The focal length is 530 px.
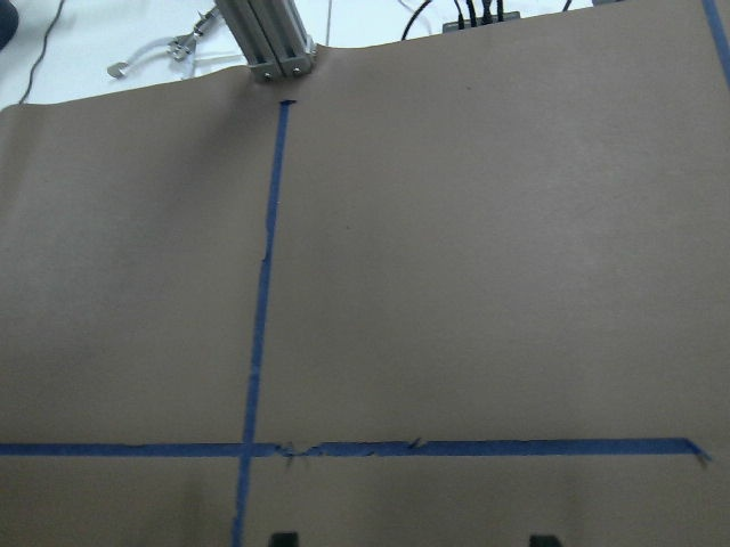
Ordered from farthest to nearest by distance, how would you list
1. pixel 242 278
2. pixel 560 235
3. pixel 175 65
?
pixel 175 65, pixel 242 278, pixel 560 235

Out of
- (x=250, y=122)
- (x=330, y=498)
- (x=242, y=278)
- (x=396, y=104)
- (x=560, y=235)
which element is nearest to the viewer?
(x=330, y=498)

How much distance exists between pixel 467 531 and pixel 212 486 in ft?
0.622

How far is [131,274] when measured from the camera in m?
0.499

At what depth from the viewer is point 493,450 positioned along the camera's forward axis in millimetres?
362

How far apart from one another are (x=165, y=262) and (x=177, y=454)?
0.177 meters

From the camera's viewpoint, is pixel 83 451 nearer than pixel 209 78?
Yes

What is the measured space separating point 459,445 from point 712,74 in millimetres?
373

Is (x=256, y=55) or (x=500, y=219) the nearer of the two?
(x=500, y=219)

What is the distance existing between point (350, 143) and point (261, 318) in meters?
0.186

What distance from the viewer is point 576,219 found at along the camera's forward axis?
41.7cm

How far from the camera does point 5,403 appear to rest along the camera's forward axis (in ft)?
1.551

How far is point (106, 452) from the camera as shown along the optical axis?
0.430 metres

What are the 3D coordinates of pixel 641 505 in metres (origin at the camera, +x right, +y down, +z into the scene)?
(0.172, 0.146, 0.329)

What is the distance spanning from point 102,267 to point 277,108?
0.769 ft

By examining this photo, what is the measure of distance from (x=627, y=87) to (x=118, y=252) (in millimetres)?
493

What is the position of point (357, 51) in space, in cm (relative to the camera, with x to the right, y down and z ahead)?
(-0.9, -22.9, 54.7)

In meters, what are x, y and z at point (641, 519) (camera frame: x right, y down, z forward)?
(0.171, 0.154, 0.326)

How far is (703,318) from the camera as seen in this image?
36.5 centimetres

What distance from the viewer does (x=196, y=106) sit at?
573 mm

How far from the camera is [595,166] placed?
17.00 inches

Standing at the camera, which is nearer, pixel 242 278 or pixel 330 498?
pixel 330 498

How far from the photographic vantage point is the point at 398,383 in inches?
15.61
